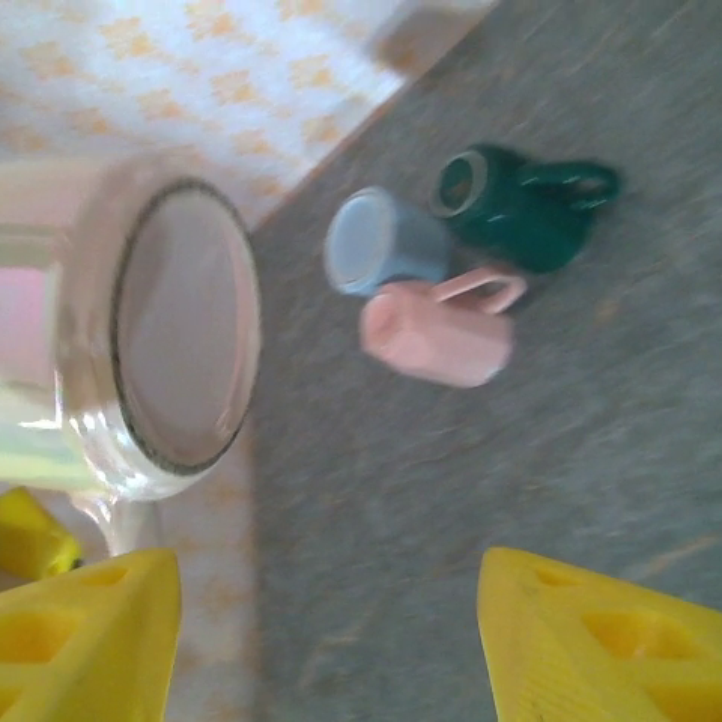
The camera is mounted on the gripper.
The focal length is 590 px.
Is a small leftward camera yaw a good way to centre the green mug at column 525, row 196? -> no
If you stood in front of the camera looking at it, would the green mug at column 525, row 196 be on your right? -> no
